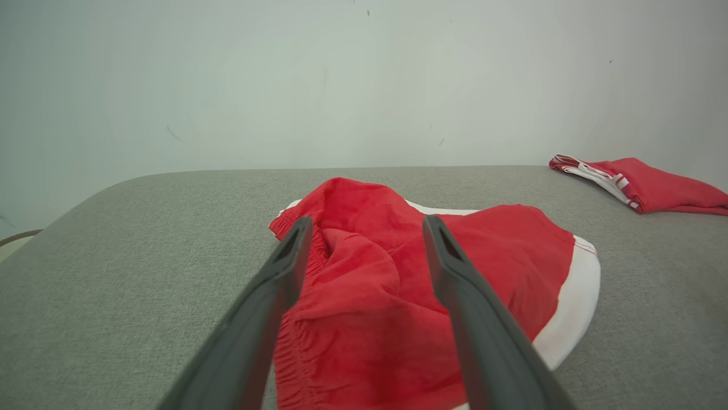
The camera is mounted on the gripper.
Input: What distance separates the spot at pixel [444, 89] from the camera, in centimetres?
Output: 57
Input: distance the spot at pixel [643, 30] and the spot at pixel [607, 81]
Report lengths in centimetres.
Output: 13
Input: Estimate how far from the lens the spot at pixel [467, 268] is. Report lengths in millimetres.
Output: 76
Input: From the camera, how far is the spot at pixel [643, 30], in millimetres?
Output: 559
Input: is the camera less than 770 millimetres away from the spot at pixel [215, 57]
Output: yes
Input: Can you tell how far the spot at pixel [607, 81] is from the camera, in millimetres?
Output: 600
